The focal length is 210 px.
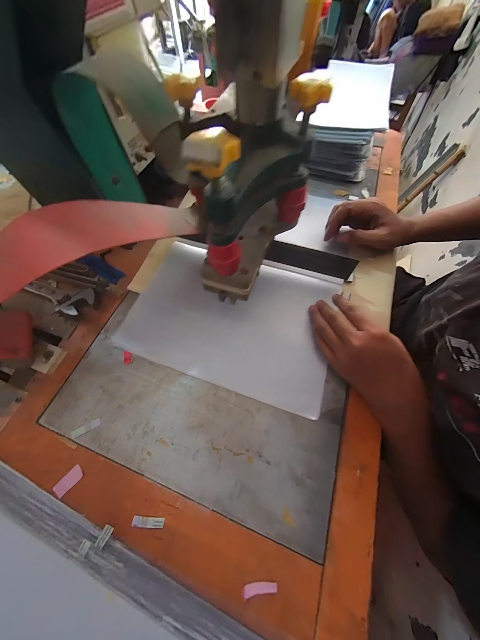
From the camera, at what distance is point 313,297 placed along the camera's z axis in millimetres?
367

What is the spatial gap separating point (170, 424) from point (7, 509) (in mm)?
174

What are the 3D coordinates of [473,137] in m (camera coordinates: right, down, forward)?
(1.136, -0.891, 1.002)

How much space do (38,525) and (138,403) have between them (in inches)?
5.46

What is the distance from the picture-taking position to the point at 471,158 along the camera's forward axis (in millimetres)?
1002

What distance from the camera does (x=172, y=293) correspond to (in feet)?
1.177

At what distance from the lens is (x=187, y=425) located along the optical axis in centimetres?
28.3

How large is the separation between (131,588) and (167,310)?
0.308 metres

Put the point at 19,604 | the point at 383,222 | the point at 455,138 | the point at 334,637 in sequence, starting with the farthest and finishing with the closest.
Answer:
the point at 455,138
the point at 383,222
the point at 19,604
the point at 334,637

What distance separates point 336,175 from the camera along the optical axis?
19.23 inches

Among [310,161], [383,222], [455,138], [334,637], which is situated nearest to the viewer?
[334,637]

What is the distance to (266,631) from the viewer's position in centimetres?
20.2

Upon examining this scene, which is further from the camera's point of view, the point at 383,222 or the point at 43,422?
the point at 383,222

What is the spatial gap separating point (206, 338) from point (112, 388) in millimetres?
155

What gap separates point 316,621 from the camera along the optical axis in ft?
0.677

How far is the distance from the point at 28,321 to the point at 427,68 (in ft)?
8.899

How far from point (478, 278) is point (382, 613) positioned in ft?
3.491

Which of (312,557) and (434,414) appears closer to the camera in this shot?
(312,557)

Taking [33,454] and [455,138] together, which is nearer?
[33,454]

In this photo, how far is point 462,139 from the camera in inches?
41.10

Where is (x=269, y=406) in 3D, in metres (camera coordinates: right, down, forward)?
(0.042, 0.121, 0.289)

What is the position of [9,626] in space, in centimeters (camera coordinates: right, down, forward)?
(-22.7, 30.2, 20.3)

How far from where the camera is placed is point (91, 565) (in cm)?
19.5
